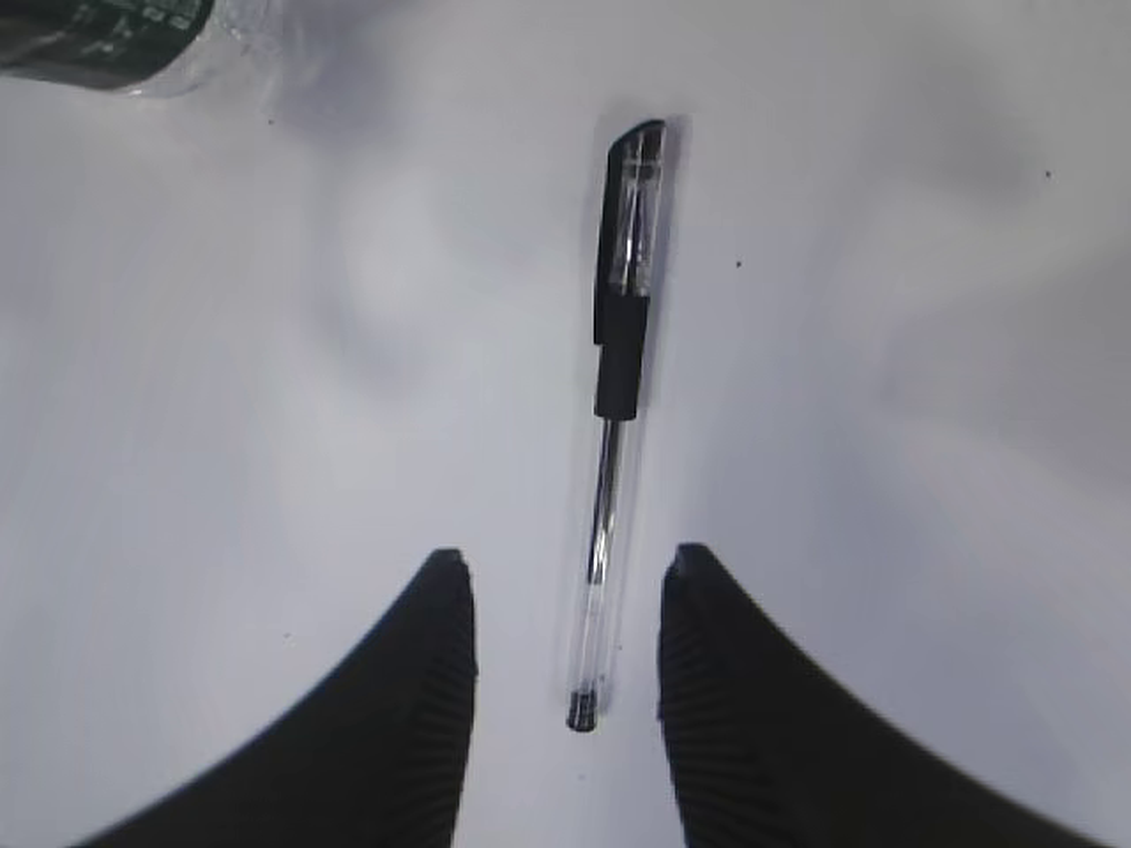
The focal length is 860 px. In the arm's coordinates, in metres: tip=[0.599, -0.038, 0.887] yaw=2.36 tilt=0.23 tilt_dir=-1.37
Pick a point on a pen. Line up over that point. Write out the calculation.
Pen: at (619, 354)
Going straight down, the gripper lands at: (622, 390)
Gap right in the image ≈ -0.001 m
Gap up in the image ≈ 0.008 m
Image right, in the arm's axes = (cos(yaw), sin(yaw)) = (cos(2.36), sin(2.36)) = (-0.710, 0.704)
Image up, in the arm's axes = (-sin(yaw), cos(yaw)) = (-0.704, -0.710)
Move = gap right * image right + gap up * image up = -0.001 * (-0.710, 0.704) + 0.008 * (-0.704, -0.710) = (-0.005, -0.006) m
Target = tip + move = (0.599, -0.038) + (-0.005, -0.006) = (0.594, -0.044) m
Distance to move = sqrt((-0.005)^2 + (-0.006)^2) = 0.008 m
Lined up before the move (within 0.02 m)? 0.008 < 0.02, so yes
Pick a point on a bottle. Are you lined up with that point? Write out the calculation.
Bottle: at (106, 36)
Going straight down, the gripper lands at: (622, 390)
Gap right in the image ≈ -0.099 m
Gap up in the image ≈ 0.075 m
Image right, in the arm's axes = (cos(yaw), sin(yaw)) = (cos(2.36), sin(2.36)) = (-0.710, 0.704)
Image up, in the arm's axes = (-sin(yaw), cos(yaw)) = (-0.704, -0.710)
Move = gap right * image right + gap up * image up = -0.099 * (-0.710, 0.704) + 0.075 * (-0.704, -0.710) = (0.017, -0.123) m
Target = tip + move = (0.599, -0.038) + (0.017, -0.123) = (0.616, -0.161) m
Distance to move = sqrt(0.017^2 + (-0.123)^2) = 0.124 m
Lined up (within 0.02 m)? 0.124 >= 0.02, so no
